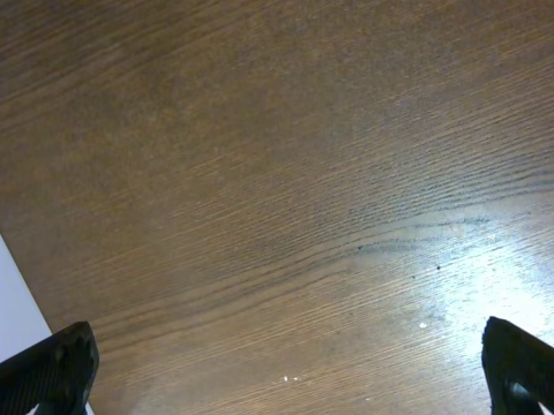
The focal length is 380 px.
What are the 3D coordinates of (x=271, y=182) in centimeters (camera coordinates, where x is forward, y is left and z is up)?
(23.7, 0.3, 1.6)

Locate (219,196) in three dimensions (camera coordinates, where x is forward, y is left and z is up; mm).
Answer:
(239, 36, 7)

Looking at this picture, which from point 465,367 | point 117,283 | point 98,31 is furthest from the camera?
point 465,367

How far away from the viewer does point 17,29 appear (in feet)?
0.691

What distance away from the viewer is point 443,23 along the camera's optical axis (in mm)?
211

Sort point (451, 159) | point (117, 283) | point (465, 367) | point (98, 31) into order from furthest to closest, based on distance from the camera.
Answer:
point (465, 367) > point (117, 283) > point (451, 159) > point (98, 31)

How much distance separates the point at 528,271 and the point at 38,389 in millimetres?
285

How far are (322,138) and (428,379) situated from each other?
19.8cm

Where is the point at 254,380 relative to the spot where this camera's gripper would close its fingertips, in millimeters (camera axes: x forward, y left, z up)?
(184, 16, -95)

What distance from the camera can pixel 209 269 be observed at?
0.831 feet

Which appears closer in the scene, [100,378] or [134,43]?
[134,43]

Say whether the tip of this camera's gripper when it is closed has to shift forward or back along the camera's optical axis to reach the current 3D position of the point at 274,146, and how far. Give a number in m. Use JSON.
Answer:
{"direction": "forward", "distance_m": 0.135}

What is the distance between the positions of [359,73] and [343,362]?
0.201m

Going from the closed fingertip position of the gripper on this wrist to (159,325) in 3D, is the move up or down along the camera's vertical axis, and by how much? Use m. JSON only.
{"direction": "down", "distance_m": 0.050}

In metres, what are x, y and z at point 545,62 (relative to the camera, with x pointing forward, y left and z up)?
(0.217, -0.157, 0.085)

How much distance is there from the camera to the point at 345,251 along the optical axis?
25.0 centimetres

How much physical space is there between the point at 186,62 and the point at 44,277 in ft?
0.570

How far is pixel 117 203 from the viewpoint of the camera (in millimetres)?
240

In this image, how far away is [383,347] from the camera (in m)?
0.272

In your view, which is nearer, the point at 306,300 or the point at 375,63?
the point at 375,63

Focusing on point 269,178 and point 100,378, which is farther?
point 100,378

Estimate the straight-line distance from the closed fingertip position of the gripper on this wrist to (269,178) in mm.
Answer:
151

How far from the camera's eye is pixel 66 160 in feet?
0.760

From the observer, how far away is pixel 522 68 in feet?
0.716

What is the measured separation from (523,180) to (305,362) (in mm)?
193

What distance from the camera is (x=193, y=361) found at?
0.274m

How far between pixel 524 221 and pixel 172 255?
0.234 m
